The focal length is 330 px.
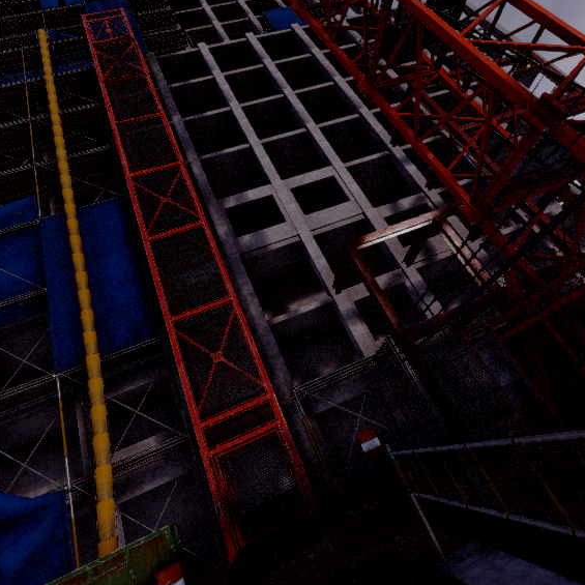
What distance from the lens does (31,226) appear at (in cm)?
1605

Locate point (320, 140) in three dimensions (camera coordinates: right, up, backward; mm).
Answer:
(1811, 9719, -21274)

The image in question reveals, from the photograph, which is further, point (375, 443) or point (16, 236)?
point (16, 236)

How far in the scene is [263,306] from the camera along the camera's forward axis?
803 inches

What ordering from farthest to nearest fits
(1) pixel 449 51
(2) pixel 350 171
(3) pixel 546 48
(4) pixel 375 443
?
(1) pixel 449 51 → (2) pixel 350 171 → (4) pixel 375 443 → (3) pixel 546 48

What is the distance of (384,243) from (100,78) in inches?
738

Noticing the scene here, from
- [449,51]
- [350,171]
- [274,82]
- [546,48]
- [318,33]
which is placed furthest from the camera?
[449,51]

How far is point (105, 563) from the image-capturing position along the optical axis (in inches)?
311

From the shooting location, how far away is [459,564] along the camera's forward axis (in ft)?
12.4

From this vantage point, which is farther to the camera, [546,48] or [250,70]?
[250,70]

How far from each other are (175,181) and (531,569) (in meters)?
16.7

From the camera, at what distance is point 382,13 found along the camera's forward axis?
810 cm

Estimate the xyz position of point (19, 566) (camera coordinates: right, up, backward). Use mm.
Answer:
(-8021, -8071, -9735)

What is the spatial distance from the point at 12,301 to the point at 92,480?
327 inches

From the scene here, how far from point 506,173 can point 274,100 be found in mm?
21499

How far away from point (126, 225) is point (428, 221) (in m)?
13.7

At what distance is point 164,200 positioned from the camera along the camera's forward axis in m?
15.1

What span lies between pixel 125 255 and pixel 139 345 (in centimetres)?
440

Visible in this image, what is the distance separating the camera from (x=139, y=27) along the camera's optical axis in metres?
33.7

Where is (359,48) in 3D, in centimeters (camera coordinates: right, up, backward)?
(544, 1963, -2678)

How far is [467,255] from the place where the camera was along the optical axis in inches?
496

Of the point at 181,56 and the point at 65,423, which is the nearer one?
the point at 65,423

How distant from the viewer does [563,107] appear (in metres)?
5.20
